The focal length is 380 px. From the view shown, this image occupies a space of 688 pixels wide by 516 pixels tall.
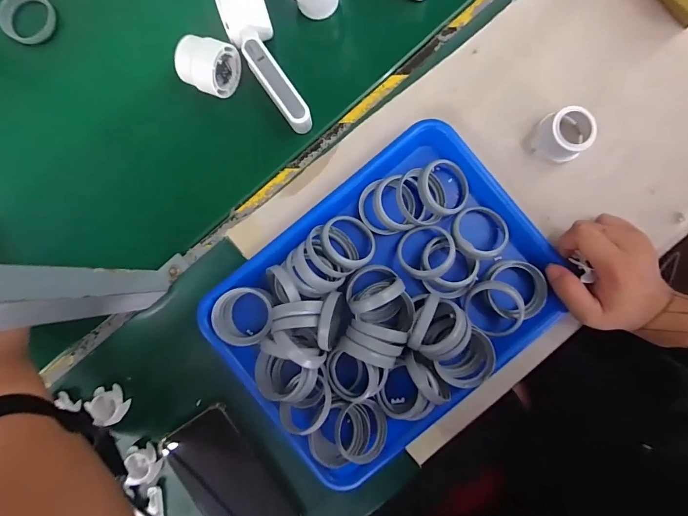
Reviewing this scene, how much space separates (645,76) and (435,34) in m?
0.246

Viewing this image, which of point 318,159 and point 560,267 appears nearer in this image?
point 560,267

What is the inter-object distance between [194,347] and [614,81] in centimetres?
56.8

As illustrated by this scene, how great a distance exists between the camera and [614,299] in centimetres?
36.9

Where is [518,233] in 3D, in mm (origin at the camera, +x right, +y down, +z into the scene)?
(186, -26, 408)

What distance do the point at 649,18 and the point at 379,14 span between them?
0.315 m

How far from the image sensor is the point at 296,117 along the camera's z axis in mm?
405

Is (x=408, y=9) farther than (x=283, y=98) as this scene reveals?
Yes

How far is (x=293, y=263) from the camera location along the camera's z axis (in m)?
0.379

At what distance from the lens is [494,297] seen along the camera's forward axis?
41.1cm

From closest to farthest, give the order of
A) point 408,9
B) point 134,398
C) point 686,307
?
point 686,307 < point 134,398 < point 408,9

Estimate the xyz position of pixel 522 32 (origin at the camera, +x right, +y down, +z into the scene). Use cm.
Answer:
(20.4, -25.7, 43.8)

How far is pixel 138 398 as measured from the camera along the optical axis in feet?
1.404

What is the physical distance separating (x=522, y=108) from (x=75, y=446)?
1.807 feet

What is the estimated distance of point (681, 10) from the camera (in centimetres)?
43.7

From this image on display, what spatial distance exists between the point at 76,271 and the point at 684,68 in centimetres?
66.2

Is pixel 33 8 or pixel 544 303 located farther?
pixel 33 8

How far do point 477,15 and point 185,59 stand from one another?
33.1 cm

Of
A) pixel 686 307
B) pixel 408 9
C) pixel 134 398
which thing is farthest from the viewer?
pixel 408 9

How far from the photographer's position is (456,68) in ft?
1.437

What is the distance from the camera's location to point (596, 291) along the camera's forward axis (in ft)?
1.259

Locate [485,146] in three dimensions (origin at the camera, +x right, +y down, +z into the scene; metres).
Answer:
(0.161, -0.127, 0.436)

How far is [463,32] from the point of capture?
0.440m
